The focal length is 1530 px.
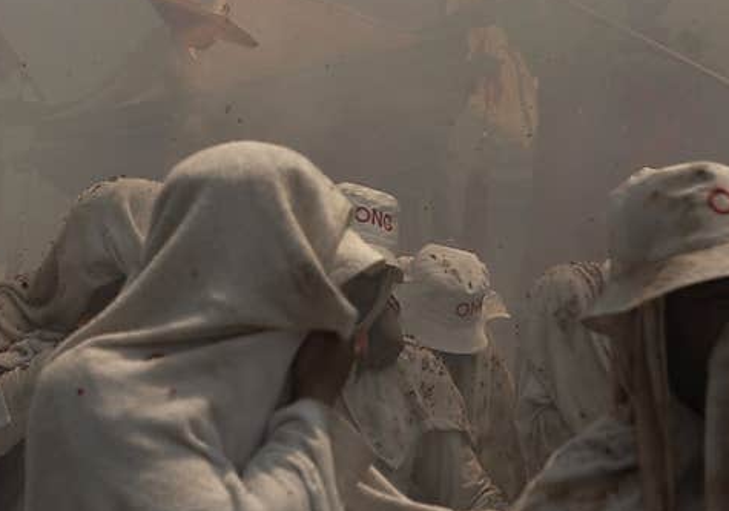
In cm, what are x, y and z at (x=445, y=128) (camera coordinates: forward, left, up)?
(1259, -67, 105)

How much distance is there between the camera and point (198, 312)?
2347 millimetres

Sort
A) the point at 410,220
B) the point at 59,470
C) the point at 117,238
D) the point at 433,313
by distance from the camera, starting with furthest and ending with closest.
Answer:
the point at 410,220, the point at 433,313, the point at 117,238, the point at 59,470

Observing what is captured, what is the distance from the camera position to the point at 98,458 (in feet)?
7.30

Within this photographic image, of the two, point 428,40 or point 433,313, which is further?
point 428,40

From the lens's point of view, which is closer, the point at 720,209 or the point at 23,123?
the point at 720,209

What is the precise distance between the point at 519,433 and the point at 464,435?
623mm

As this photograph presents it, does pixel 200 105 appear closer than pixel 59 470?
No

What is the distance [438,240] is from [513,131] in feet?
3.88

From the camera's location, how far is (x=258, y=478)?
7.47ft

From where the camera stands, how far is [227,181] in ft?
7.78

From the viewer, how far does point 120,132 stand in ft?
41.3

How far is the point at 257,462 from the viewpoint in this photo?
2313 mm

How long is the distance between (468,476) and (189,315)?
246cm

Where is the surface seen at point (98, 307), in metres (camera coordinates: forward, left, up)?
(4.64, 0.80, -0.16)

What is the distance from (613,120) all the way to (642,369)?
10383 mm

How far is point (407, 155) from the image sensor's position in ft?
40.4

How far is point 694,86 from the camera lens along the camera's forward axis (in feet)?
41.3

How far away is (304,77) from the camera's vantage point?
12.5 m

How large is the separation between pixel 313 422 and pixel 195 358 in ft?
0.69

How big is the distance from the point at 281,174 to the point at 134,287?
0.96ft

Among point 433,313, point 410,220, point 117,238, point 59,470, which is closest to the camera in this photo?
point 59,470

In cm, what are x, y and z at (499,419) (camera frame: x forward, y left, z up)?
(550, -49, -59)
